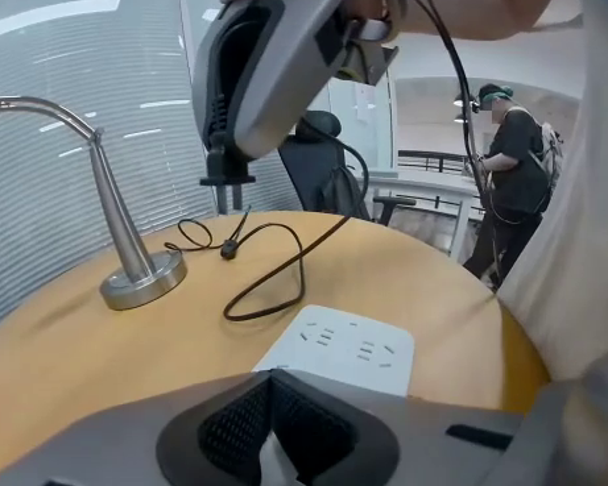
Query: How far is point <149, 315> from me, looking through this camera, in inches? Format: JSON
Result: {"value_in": 7.1}
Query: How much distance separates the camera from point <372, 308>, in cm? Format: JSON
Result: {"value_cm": 18.8}
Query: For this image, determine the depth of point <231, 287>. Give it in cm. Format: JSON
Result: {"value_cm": 23.5}
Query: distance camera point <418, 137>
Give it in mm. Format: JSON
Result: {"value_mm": 2944}
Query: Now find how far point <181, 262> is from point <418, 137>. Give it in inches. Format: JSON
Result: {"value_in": 148.7}
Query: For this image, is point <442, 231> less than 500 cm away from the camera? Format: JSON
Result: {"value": true}
